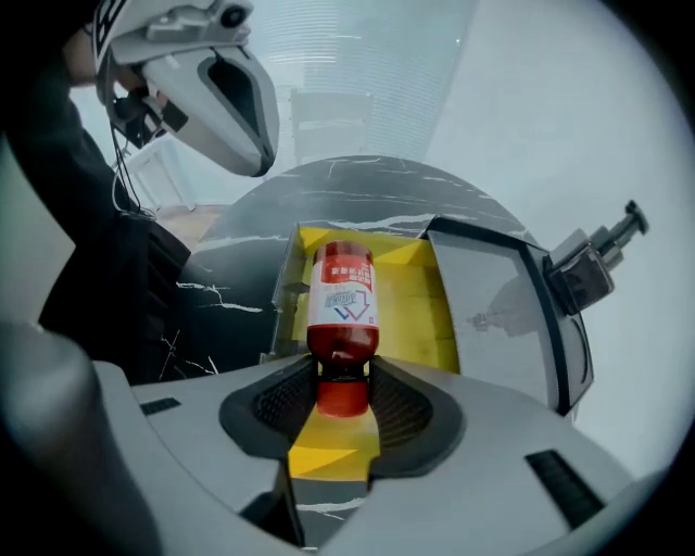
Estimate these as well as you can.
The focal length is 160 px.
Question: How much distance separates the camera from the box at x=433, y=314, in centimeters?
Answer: Somewhere near 16.5 centimeters.

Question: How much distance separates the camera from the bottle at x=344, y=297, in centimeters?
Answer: Somewhere near 10.0 centimeters.

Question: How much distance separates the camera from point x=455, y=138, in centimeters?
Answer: Somewhere near 58.8 centimeters.

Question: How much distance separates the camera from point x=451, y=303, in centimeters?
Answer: Somewhere near 11.3 centimeters.

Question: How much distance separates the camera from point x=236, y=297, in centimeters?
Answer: Somewhere near 16.1 centimeters.

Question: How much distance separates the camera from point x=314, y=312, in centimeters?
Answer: Somewhere near 10.2 centimeters.

